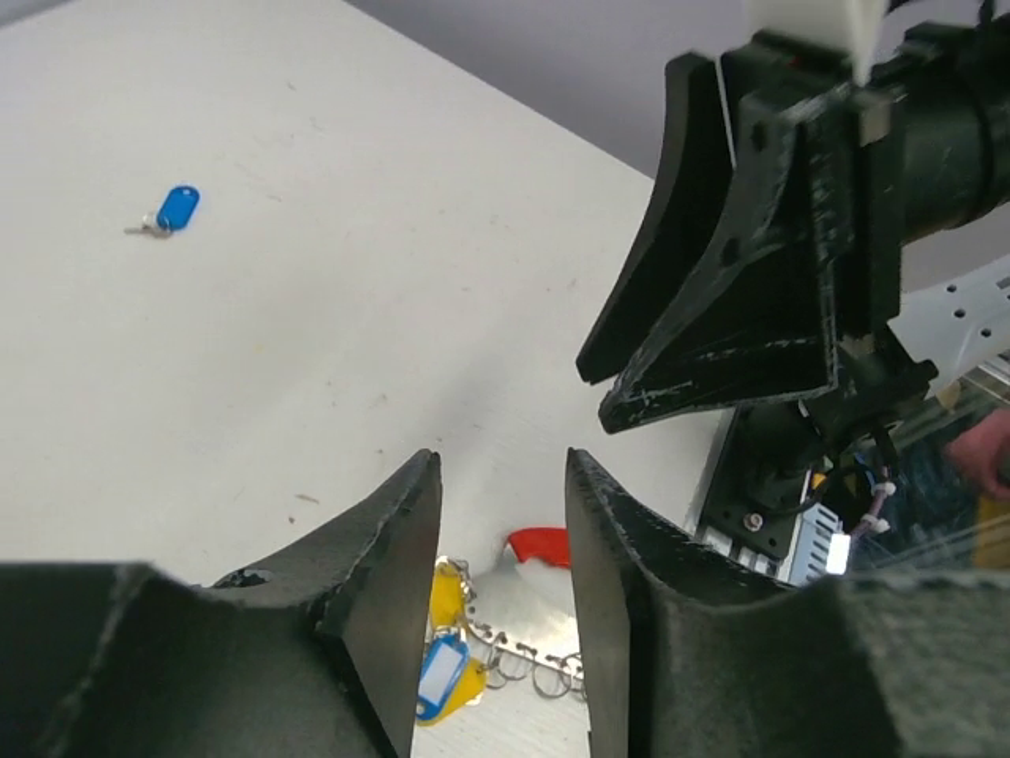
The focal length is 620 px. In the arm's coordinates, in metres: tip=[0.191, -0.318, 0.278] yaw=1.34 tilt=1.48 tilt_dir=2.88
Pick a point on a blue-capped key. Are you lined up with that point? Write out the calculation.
Blue-capped key: pixel (174, 217)
Spot straight below the gripper: (384, 657)
Gap right in the image ≈ -0.199 m
Gap up in the image ≈ 0.297 m
Image right, in the arm's axes = (cos(yaw), sin(yaw)) = (cos(1.34), sin(1.34)) = (0.229, 0.973)
Image up, in the arm's axes = (-sin(yaw), cos(yaw)) = (-0.973, 0.229)
Move = gap right · image right + gap up · image up = -0.199 · (0.229, 0.973) + 0.297 · (-0.973, 0.229) = (-0.335, -0.126) m
Goal = tip + move = (0.191, -0.318) + (-0.335, -0.126) = (-0.144, -0.444) m
Length of the move = √((-0.335)² + (-0.126)²) = 0.358 m
Lined up (within 0.02 m)? 0.358 ≥ 0.02, so no
